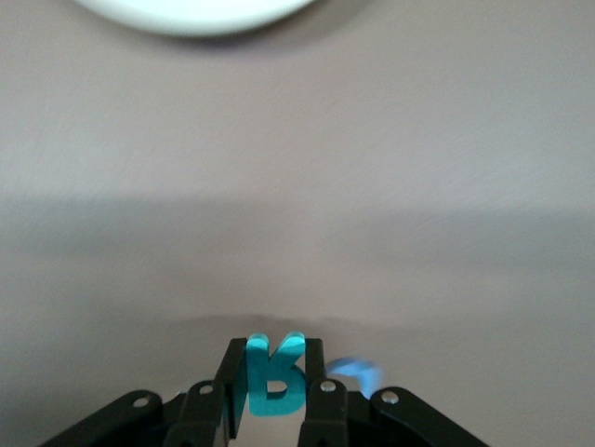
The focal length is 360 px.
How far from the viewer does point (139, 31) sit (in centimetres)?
18.5

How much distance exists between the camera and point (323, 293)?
7.65 inches

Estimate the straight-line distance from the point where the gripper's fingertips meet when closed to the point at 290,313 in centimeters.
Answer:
3.4

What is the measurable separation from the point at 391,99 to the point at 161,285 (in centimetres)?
15.8

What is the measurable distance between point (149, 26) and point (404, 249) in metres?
0.17

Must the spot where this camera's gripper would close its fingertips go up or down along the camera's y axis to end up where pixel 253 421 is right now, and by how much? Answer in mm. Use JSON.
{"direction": "down", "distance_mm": 49}

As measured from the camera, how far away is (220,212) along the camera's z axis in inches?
7.54

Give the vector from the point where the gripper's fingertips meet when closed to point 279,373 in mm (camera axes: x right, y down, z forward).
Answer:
(3, 0, -20)

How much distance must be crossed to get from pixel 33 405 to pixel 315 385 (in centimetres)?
17.9

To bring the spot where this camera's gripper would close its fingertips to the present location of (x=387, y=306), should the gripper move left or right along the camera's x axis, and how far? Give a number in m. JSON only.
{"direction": "right", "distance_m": 0.058}

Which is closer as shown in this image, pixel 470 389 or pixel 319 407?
pixel 319 407

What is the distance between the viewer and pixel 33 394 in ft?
0.65

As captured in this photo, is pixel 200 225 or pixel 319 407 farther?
pixel 200 225

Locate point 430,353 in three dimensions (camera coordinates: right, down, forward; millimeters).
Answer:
(72, 70, 196)

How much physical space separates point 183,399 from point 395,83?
0.17 metres

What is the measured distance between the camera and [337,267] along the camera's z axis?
0.19m

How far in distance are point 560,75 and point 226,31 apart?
173mm

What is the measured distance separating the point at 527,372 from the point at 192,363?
0.18 meters

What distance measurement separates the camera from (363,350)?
0.20m

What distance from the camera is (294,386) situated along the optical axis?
145 millimetres

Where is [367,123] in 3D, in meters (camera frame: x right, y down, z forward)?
(0.036, -0.053, 0.189)

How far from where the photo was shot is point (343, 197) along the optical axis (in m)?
0.19

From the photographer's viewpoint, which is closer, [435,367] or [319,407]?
[319,407]

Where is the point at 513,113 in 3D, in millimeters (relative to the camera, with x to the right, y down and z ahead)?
(113, -59, 188)

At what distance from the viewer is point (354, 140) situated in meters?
0.19
